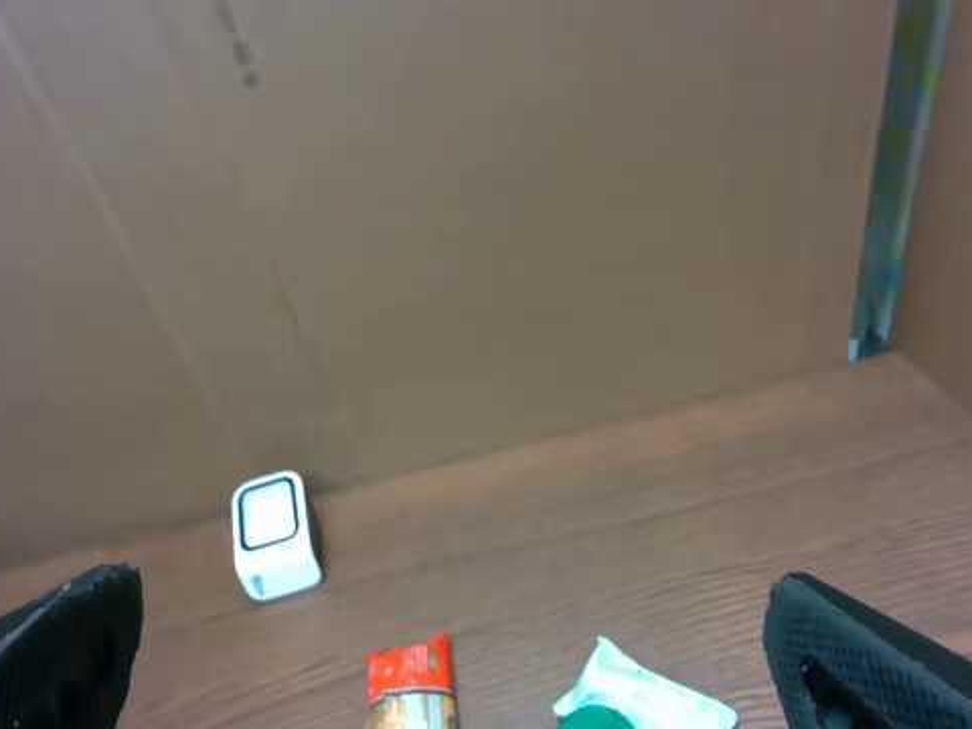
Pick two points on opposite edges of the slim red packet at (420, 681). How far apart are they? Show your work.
True span ≈ 8.1 cm
Endpoints: (367, 681), (452, 681)
Apparent span = 452 - 367 = 85 px
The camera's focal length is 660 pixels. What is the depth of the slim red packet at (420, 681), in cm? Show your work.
Distance from the camera = focal length · true span / apparent span = 660 · 8.1 / 85 = 62.9 cm
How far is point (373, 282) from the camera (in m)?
0.74
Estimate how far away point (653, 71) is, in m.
0.64
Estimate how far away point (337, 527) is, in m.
0.84
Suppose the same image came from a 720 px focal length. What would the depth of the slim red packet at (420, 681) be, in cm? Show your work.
Distance from the camera = focal length · true span / apparent span = 720 · 8.1 / 85 = 68.6 cm
